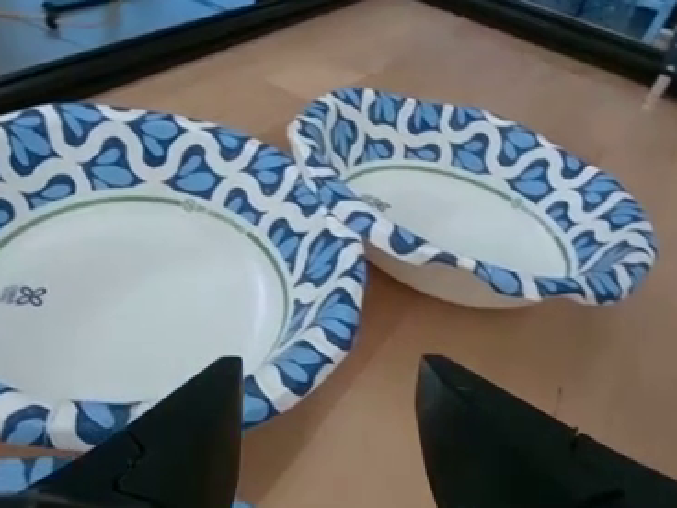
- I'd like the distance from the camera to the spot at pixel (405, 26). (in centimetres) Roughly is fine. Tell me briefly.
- The depth of the spot at pixel (405, 26) is 65 centimetres.
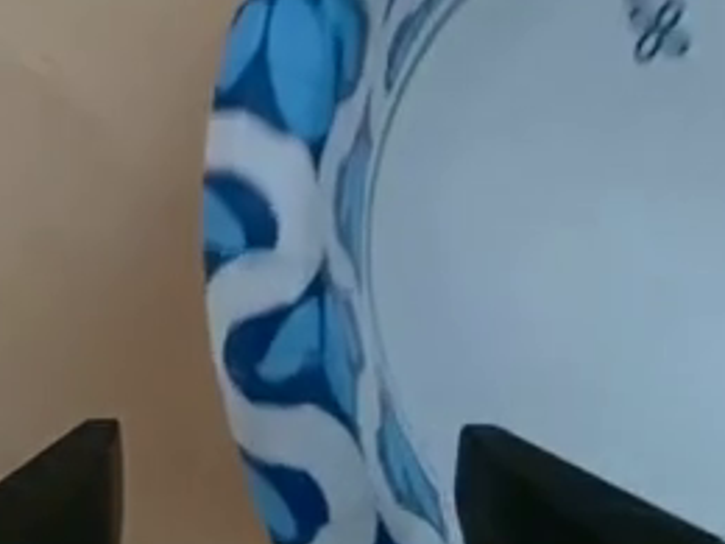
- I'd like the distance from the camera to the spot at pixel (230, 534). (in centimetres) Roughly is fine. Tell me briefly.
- The depth of the spot at pixel (230, 534) is 14 centimetres.
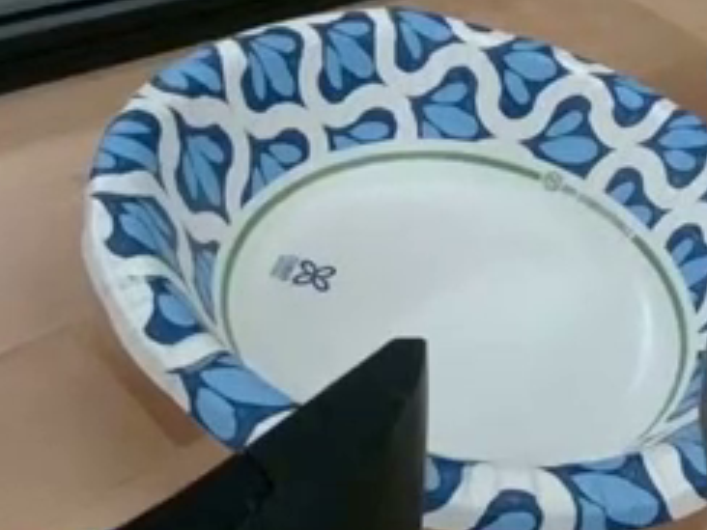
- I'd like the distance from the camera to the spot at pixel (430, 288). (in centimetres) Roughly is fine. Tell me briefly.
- The depth of the spot at pixel (430, 288) is 27 centimetres.
